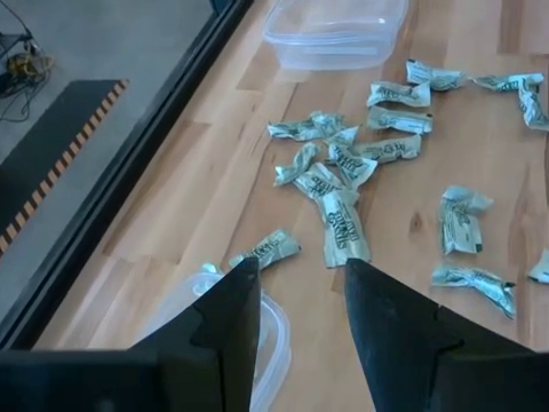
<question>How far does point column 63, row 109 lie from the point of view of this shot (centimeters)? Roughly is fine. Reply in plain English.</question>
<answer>The estimated depth of point column 63, row 109 from the camera is 215 cm.</answer>
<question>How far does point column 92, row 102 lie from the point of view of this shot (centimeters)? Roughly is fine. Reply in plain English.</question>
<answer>The estimated depth of point column 92, row 102 from the camera is 210 cm.</answer>
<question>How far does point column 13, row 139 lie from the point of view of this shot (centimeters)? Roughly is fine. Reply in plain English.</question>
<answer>The estimated depth of point column 13, row 139 from the camera is 215 cm.</answer>
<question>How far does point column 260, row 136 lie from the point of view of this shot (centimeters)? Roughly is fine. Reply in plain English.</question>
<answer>The estimated depth of point column 260, row 136 from the camera is 37 cm.</answer>
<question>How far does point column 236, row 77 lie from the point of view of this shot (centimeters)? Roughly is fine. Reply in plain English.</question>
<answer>The estimated depth of point column 236, row 77 from the camera is 44 cm.</answer>
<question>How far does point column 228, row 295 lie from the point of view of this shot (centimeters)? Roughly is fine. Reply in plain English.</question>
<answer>The estimated depth of point column 228, row 295 from the camera is 8 cm.</answer>
